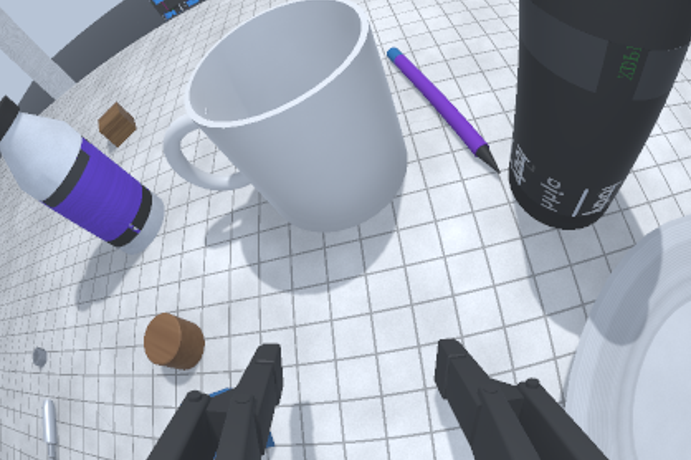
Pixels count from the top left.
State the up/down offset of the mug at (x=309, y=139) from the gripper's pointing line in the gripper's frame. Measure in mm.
Up: 87 millimetres.
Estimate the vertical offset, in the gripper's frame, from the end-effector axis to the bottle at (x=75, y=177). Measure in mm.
Up: 77 millimetres.
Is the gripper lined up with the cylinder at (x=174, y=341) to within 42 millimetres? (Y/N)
N.
